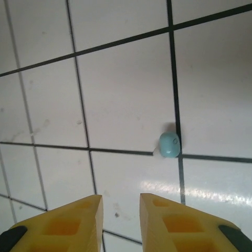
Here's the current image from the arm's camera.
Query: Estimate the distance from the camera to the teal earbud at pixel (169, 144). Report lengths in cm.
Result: about 16.5 cm
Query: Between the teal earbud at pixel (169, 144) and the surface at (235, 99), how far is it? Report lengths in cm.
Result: about 5.6 cm
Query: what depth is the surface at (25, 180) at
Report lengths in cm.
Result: about 30.7 cm
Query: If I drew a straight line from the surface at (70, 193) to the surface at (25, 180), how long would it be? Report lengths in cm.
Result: about 9.6 cm
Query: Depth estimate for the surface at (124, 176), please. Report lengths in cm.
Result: about 20.9 cm
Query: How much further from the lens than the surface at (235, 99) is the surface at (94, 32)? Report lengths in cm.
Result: about 4.6 cm
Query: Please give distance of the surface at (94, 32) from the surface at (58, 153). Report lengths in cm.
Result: about 14.7 cm
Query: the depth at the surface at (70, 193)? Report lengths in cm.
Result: about 25.8 cm
